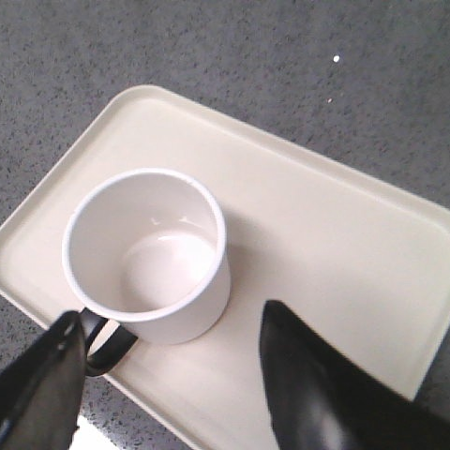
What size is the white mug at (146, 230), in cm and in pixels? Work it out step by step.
Physical span ≈ 10.5 cm
Endpoints: (146, 169), (146, 339)
Apparent span = 339 - 169 = 170 px
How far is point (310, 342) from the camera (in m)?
0.091
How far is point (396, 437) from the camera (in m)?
0.061
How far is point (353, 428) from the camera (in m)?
0.064
